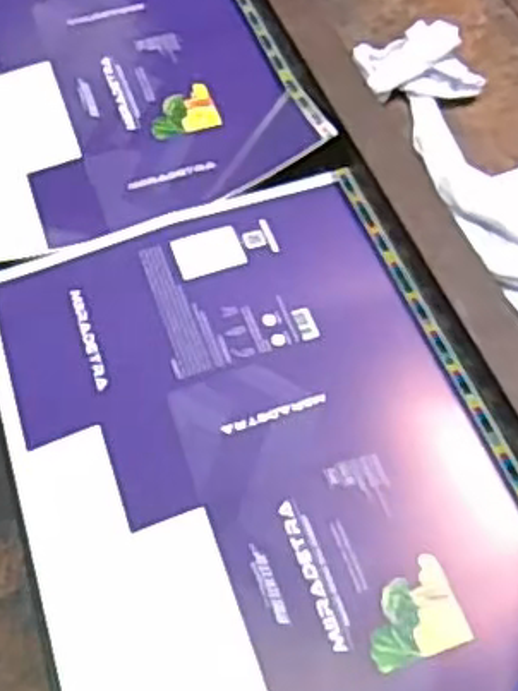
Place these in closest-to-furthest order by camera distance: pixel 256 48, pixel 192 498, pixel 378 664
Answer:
pixel 378 664 < pixel 192 498 < pixel 256 48

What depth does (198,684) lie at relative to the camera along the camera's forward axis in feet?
1.798

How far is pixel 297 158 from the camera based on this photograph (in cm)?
74.5

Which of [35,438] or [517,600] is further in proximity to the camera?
[35,438]

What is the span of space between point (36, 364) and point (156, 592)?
18.2cm

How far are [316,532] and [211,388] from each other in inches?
4.66

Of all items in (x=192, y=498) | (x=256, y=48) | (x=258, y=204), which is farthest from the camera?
(x=256, y=48)

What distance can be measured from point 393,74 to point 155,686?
50.3cm

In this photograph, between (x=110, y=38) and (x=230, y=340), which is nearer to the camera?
(x=230, y=340)

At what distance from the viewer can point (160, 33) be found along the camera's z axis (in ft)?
2.815

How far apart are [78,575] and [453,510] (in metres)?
0.223

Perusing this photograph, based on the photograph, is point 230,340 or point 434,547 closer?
point 434,547

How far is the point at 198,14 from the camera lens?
872 millimetres

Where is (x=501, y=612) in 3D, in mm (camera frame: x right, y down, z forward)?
(135, 148, 557)

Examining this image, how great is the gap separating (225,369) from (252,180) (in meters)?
0.171

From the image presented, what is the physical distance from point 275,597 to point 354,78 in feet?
1.390

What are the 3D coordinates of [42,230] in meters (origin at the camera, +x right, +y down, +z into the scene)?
(-0.160, -0.085, 0.737)

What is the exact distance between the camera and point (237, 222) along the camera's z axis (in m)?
0.726

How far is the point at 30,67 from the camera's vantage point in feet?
2.752

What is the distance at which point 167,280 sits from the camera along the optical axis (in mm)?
696

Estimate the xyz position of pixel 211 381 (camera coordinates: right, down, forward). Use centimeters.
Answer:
(-3.0, 2.3, 64.7)

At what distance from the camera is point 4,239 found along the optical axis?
736mm

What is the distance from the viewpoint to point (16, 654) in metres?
0.570
